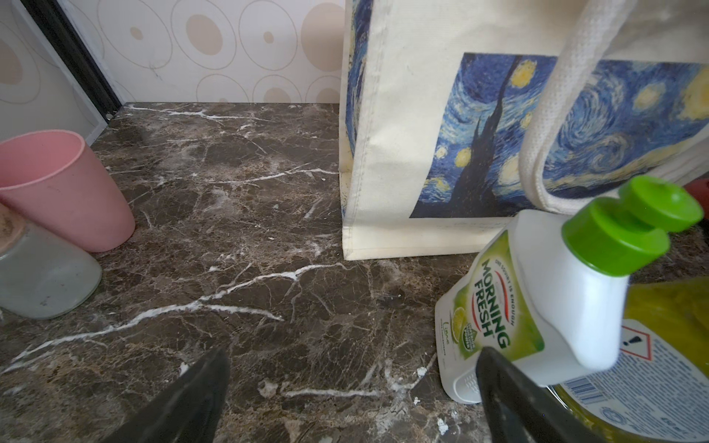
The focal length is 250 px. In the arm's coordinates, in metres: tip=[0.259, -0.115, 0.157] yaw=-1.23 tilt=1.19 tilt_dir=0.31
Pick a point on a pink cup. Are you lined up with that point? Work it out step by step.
Pink cup: pixel (57, 186)
Going straight down, the gripper lands at: (336, 411)
Offset right in the image ≈ -0.245 m
Offset up in the image ≈ 0.134 m
Image right, in the arm's axes = (cos(yaw), sin(yaw)) = (cos(-1.23), sin(-1.23)) = (0.334, -0.942)
Image up, in the arm's axes = (-sin(yaw), cos(yaw)) = (0.942, 0.334)
Move = offset right · image right + offset up · image up = -0.245 · (0.334, -0.942) + 0.134 · (0.942, 0.334) = (0.044, 0.276) m
Goal = tip + move = (0.259, -0.115) + (0.044, 0.276) = (0.303, 0.161) m
Length of the move = √(0.044² + 0.276²) = 0.279 m
Lined up (within 0.02 m)? 0.279 ≥ 0.02, so no
